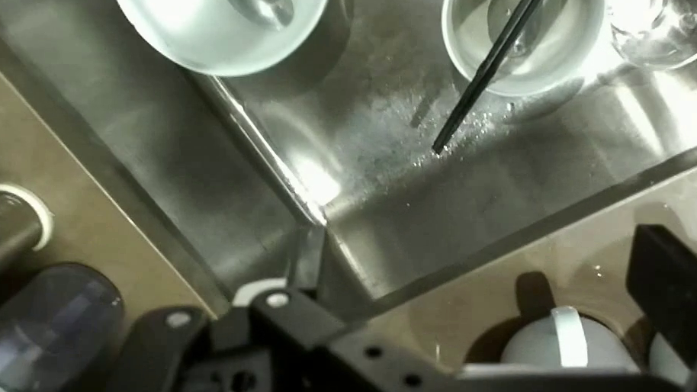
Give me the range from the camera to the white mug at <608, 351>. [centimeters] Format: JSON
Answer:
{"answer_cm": 30.1}
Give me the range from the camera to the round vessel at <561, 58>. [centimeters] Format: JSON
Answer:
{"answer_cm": 40.9}
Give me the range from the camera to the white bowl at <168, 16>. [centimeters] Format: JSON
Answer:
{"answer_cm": 43.6}
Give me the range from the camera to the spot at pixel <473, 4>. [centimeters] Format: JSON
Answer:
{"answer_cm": 41.5}
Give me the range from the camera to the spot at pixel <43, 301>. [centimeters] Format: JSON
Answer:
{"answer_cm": 34.7}
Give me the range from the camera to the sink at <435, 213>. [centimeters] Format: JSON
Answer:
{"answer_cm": 51.4}
